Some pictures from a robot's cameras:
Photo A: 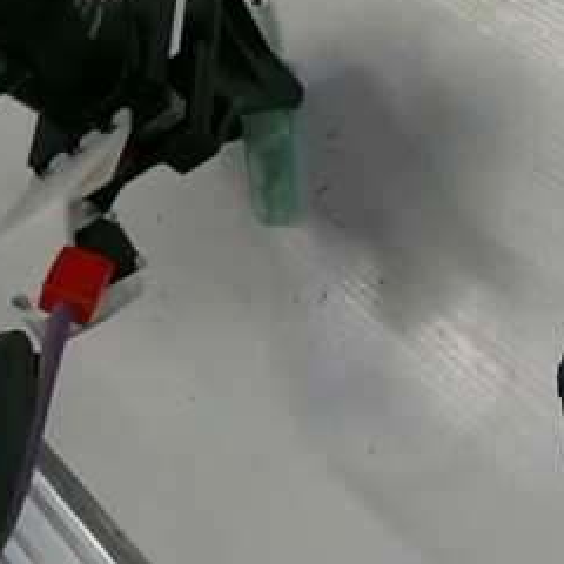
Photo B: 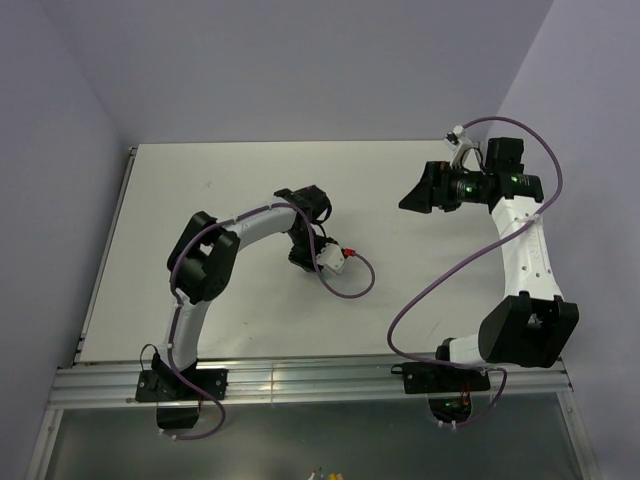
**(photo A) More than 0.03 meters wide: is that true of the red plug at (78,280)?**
no

